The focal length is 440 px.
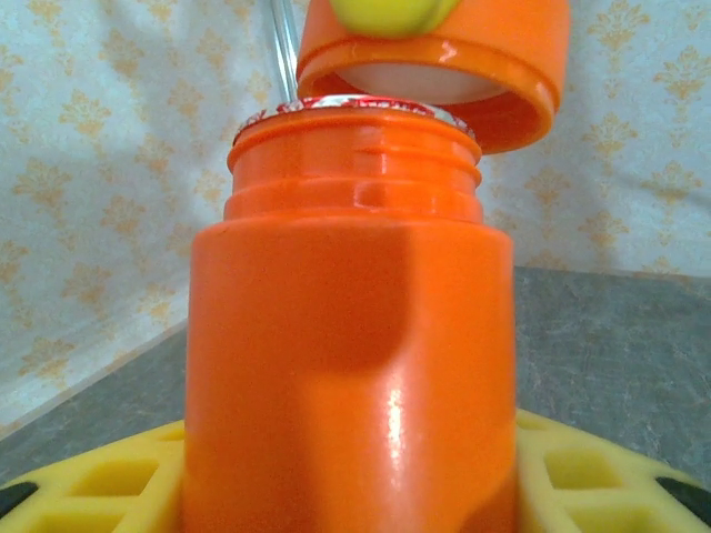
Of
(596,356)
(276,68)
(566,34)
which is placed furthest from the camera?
(276,68)

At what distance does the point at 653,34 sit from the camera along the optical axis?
18.82 inches

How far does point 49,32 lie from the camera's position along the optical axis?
47.5cm

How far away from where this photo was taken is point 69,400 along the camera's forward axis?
477mm

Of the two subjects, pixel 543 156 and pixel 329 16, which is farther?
pixel 543 156

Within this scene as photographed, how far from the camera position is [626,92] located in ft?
1.678

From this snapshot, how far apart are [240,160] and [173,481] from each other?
0.156ft

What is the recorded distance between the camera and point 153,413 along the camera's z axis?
0.432 metres

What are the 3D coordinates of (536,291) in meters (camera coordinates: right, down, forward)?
(0.227, 0.029, 0.532)

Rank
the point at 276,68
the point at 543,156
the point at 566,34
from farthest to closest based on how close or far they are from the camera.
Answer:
the point at 276,68 → the point at 543,156 → the point at 566,34

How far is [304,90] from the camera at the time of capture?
3.31 inches

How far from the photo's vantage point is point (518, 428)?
73 mm

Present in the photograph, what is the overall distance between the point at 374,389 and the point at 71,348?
0.581 m

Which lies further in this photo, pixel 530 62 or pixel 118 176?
pixel 118 176

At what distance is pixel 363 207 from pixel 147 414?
0.456 meters

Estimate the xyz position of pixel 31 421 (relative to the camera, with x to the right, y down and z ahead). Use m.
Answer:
(-0.344, 0.166, 0.467)

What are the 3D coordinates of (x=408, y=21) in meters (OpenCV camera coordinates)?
(0.009, -0.036, 0.063)

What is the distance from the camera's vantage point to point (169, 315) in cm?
62.2

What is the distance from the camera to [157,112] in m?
0.583

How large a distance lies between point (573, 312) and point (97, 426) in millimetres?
510

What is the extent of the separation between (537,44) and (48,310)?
1.884 feet

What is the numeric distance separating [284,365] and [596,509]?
4.2 cm

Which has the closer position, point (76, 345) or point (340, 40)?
point (340, 40)
